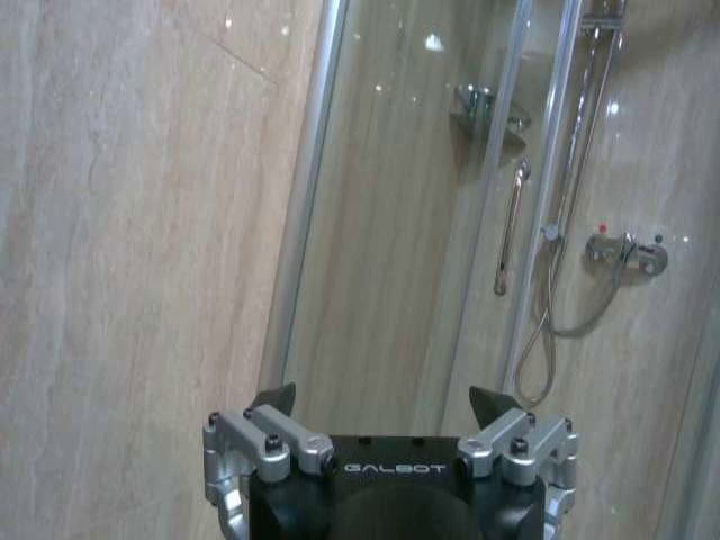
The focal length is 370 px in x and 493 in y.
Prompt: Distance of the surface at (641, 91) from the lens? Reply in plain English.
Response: 43.4 inches, roughly.

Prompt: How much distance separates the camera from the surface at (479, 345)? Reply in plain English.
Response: I'd say 22.8 inches.

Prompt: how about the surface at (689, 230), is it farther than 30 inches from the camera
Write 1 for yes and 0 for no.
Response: 1

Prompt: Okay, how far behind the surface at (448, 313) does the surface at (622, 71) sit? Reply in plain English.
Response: Estimated 20.9 inches.

